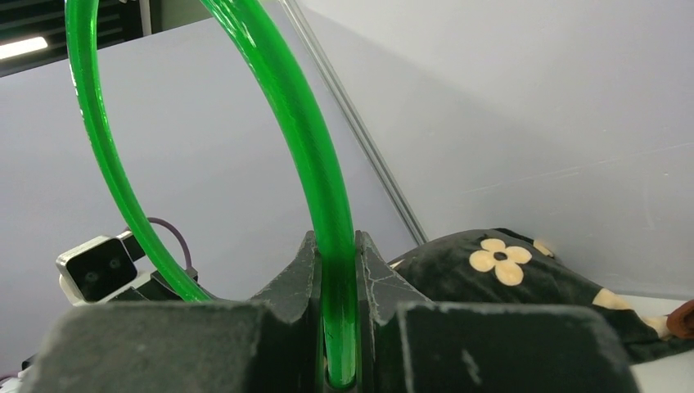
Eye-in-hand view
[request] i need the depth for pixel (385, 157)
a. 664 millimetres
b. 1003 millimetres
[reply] b
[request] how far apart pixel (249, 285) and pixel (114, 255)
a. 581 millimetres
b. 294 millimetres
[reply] a
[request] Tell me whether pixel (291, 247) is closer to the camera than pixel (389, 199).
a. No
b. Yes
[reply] b
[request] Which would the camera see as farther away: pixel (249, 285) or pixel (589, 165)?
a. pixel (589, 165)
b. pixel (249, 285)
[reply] b
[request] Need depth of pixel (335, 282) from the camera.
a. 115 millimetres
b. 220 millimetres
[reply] a
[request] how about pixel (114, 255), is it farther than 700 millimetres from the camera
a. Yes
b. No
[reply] b
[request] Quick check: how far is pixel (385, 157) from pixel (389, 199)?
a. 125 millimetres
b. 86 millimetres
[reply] a
